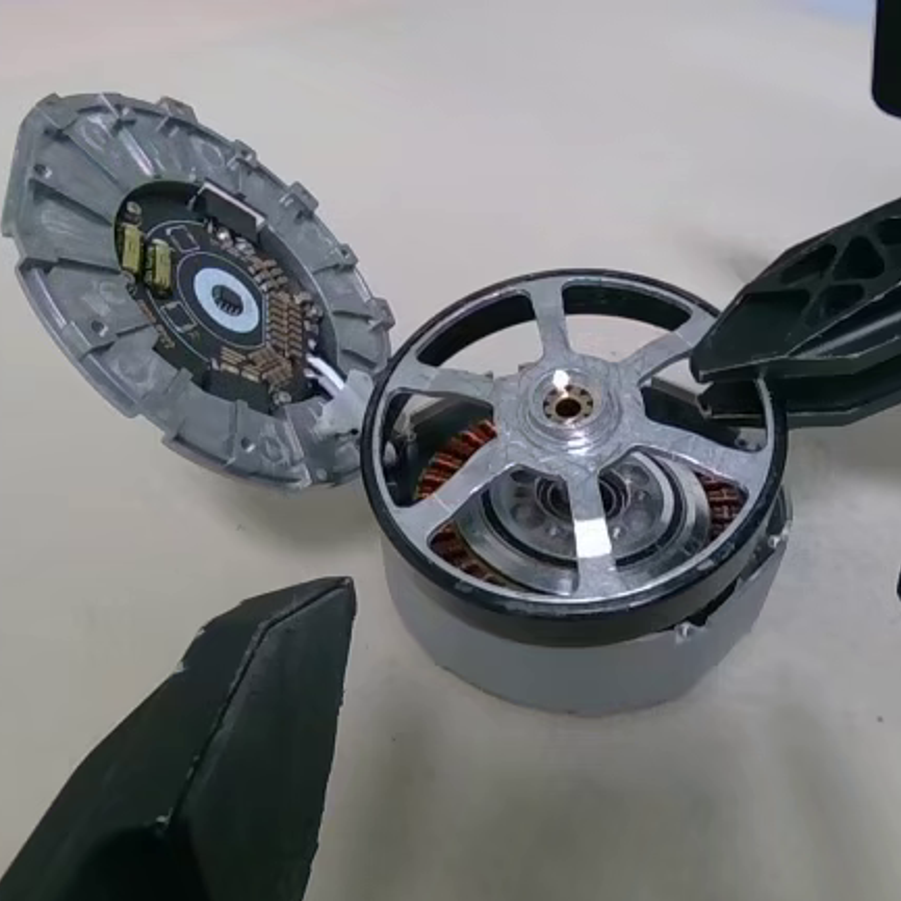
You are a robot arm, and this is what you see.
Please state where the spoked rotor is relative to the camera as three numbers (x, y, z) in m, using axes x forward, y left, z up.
0.145, -0.007, 0.007

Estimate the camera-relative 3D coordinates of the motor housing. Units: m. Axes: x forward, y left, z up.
0.154, -0.005, -0.027

